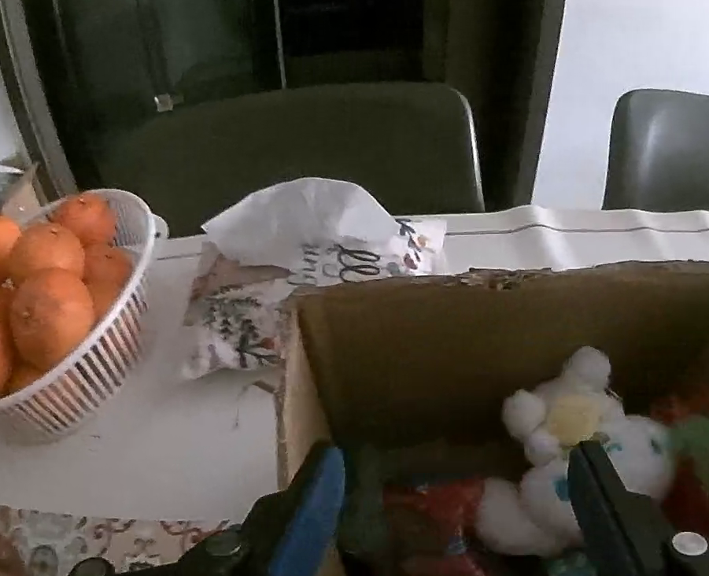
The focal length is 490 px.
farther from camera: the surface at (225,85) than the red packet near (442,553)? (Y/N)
Y
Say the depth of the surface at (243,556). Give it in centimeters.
7.5 centimeters
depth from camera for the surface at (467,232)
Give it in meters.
0.452 meters
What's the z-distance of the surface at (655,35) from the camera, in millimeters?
1016 millimeters
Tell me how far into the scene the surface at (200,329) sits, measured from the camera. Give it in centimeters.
33.8 centimeters
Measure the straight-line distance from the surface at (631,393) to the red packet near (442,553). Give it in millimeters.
153 millimeters
